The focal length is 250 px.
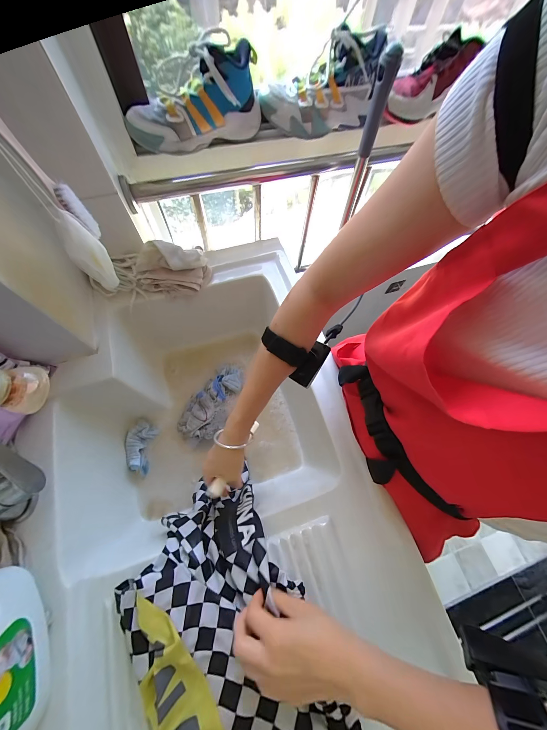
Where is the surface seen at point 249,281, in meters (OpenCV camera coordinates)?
(-0.052, -0.183, 0.557)

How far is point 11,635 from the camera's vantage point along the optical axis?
0.916 ft

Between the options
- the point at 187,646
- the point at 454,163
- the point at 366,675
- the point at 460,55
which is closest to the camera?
the point at 454,163

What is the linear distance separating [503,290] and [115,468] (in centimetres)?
63.8

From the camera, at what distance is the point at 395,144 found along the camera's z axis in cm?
56.8

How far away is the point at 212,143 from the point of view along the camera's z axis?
1.557 feet

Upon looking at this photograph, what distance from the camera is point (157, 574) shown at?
0.335 meters

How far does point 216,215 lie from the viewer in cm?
69.1

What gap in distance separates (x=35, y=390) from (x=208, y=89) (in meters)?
0.499

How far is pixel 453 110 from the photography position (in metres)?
0.166

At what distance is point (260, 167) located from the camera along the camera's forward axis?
1.646ft

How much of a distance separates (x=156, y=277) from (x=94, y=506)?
431mm

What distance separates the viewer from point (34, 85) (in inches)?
11.11

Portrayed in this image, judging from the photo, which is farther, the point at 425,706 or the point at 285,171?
the point at 285,171

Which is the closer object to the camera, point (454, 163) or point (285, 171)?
point (454, 163)

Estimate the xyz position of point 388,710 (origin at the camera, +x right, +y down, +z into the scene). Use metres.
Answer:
(0.101, 0.305, 0.225)

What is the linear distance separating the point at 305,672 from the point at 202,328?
1.867ft

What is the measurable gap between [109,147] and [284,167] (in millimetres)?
315

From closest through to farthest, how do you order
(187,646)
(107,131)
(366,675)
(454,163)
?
1. (454,163)
2. (366,675)
3. (187,646)
4. (107,131)

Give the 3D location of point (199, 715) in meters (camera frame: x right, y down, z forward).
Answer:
(-0.085, 0.405, 0.294)

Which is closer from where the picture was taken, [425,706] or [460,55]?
[425,706]

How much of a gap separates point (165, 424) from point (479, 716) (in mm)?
598

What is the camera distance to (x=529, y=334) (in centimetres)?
16.3
